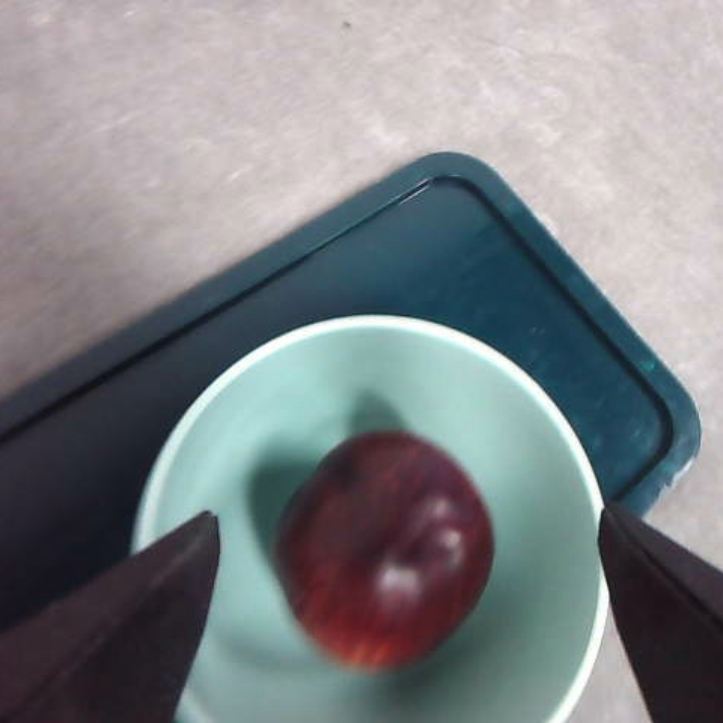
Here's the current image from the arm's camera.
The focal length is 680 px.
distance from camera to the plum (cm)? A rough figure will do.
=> 17
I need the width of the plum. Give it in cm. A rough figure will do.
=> 6
